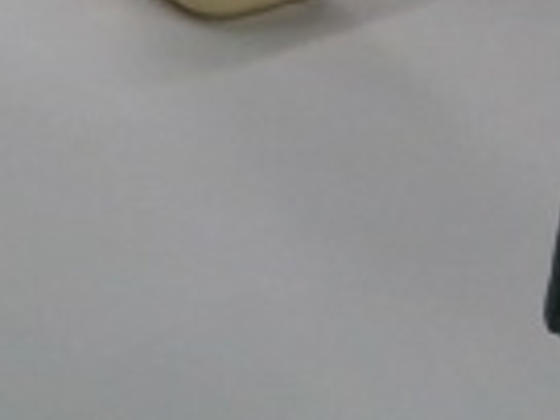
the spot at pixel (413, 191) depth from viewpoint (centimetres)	30.3
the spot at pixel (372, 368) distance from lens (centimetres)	24.0
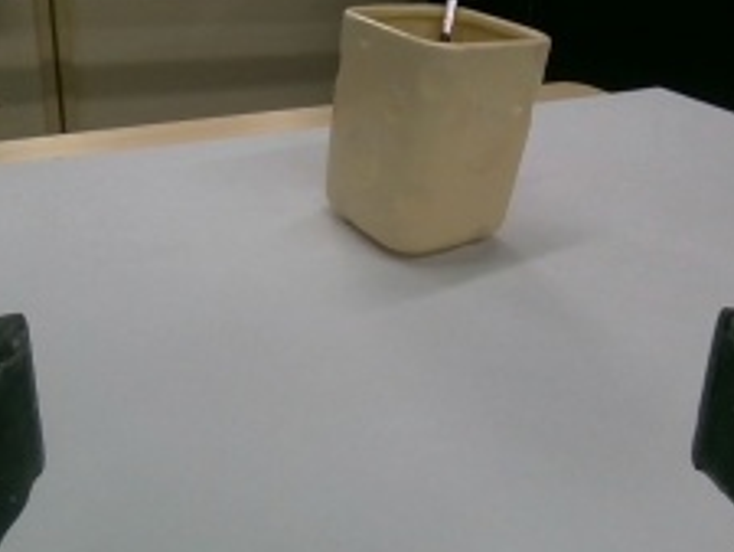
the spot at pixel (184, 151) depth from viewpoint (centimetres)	45.7
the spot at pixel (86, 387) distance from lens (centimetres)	25.2
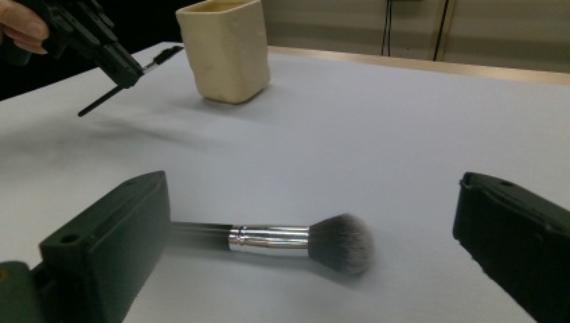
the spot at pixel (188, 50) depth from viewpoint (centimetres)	34.5
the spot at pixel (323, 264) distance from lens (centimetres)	18.0
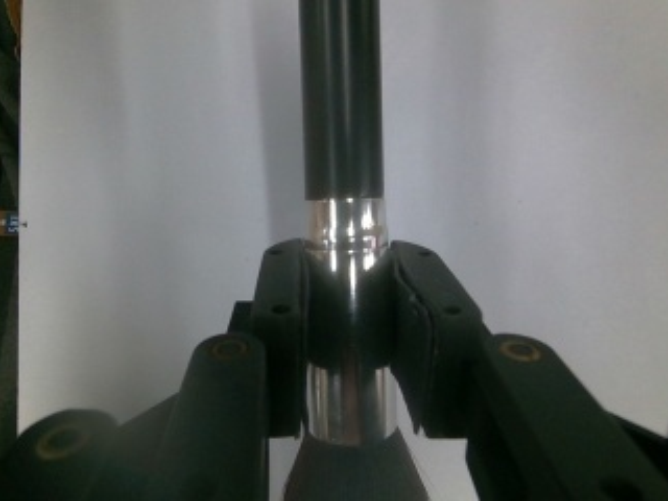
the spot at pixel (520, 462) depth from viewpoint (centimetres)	5.0
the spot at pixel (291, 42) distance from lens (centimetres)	16.9
